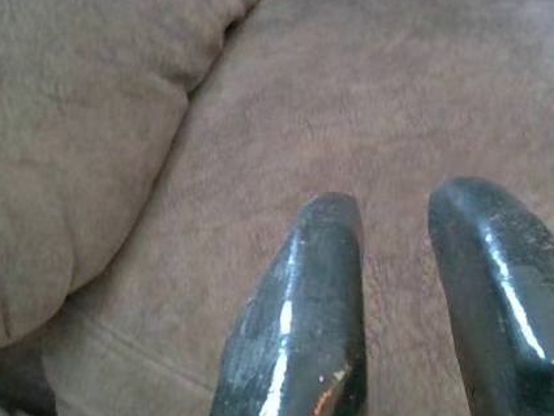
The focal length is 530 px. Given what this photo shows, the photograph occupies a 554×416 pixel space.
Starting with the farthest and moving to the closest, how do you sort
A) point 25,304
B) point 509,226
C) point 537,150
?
point 537,150, point 25,304, point 509,226

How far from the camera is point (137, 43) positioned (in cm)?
22.7

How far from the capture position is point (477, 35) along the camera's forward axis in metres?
0.276

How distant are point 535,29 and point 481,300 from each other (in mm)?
261

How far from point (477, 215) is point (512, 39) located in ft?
0.777

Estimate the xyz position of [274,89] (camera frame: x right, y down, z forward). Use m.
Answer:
(-0.001, -0.062, 0.272)

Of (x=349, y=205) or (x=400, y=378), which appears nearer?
(x=349, y=205)

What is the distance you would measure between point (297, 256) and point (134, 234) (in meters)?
0.178

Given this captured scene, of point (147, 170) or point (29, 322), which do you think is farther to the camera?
point (147, 170)

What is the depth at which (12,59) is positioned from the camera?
18.4 cm

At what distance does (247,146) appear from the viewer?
25.4 cm

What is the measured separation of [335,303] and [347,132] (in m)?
0.193

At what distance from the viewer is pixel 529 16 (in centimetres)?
28.2

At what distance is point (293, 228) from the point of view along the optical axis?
0.270 ft

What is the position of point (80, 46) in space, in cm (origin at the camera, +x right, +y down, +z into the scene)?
(-7.4, -6.2, 20.4)

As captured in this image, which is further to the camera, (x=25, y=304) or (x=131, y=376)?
(x=131, y=376)

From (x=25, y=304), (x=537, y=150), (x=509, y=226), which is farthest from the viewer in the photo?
(x=537, y=150)

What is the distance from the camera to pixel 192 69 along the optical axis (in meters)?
0.261

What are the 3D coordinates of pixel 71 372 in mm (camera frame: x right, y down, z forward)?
(-90, 72, 238)

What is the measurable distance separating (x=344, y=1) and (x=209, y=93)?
0.106 metres

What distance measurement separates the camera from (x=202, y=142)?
259mm

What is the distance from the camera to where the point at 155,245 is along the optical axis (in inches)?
9.30

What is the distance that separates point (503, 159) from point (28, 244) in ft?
0.642
